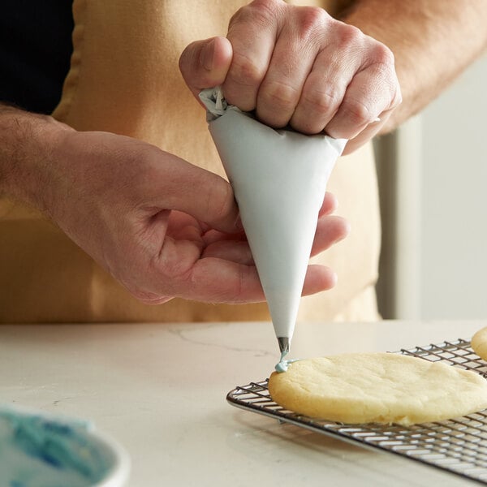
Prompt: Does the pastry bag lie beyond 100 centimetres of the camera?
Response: No

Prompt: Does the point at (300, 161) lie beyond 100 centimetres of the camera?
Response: No

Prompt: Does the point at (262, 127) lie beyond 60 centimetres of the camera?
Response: Yes

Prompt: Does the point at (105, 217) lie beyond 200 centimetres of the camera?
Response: No

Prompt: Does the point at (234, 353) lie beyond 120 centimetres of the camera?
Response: No

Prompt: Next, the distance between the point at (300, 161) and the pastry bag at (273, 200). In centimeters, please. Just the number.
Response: 3.0

